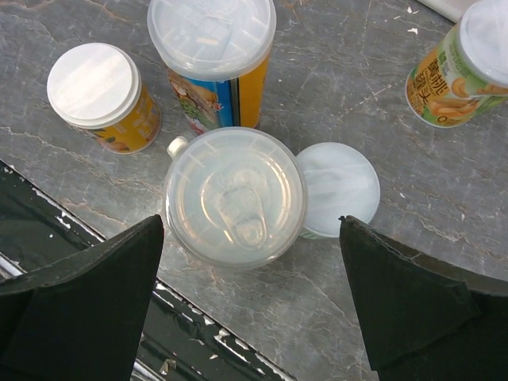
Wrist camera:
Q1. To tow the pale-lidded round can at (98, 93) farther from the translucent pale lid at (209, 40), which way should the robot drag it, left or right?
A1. left

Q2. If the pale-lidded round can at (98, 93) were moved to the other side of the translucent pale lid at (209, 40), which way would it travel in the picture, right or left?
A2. right

